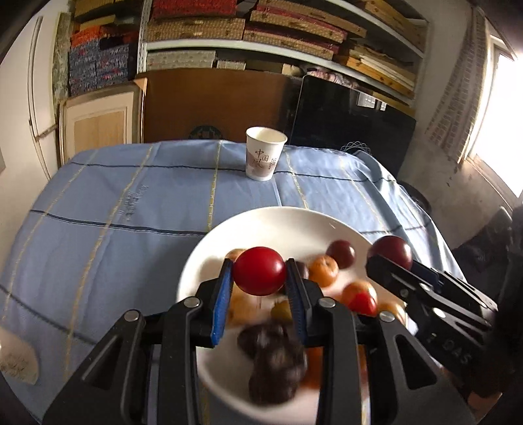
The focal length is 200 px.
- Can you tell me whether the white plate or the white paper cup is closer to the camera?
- The white plate
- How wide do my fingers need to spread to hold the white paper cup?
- About 0.060 metres
